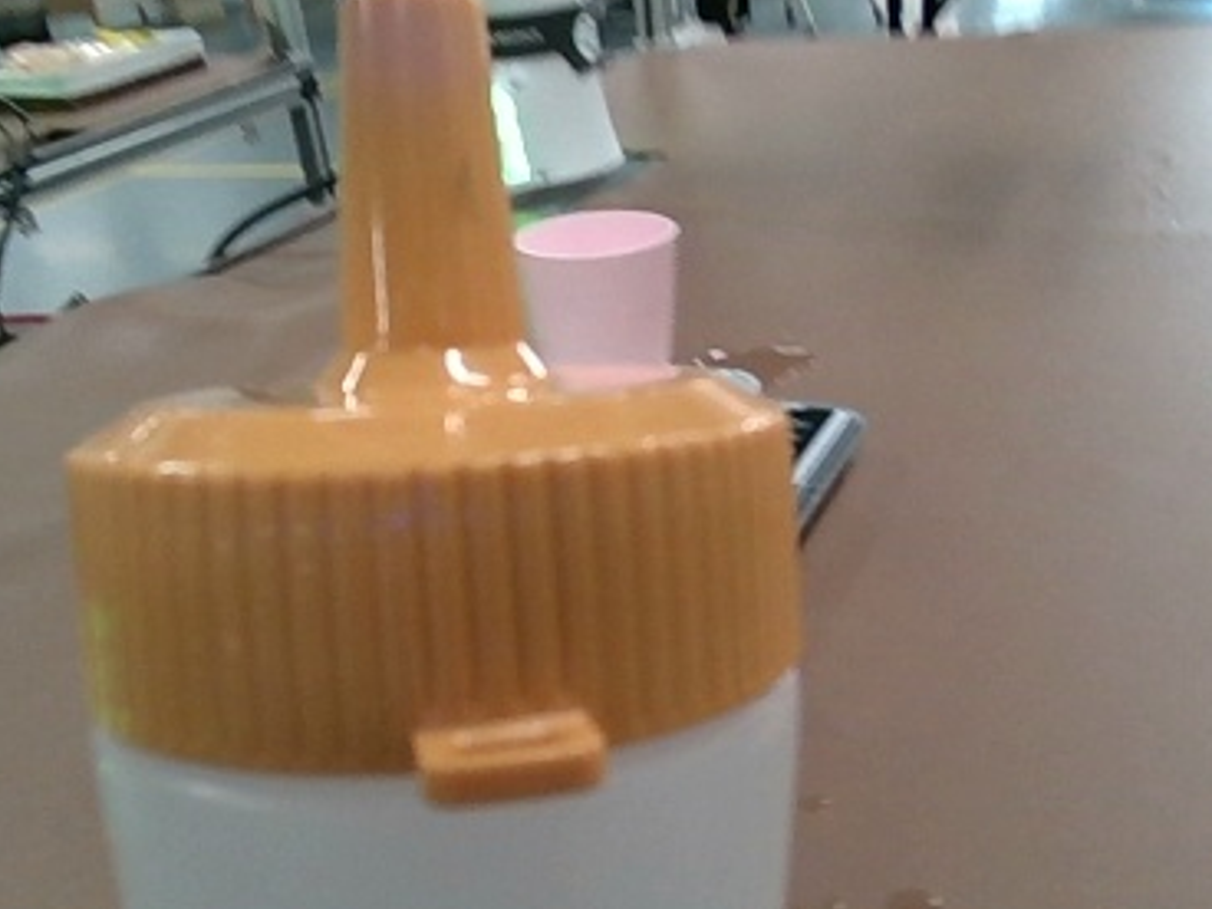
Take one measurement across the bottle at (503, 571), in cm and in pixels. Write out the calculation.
Real size ≈ 4.5 cm
Opposite edges: (80, 571), (795, 571)
Size in the image = 795 - 80 = 715 px
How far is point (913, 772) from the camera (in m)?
0.431
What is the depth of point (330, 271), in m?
0.970
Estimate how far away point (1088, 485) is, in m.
0.585
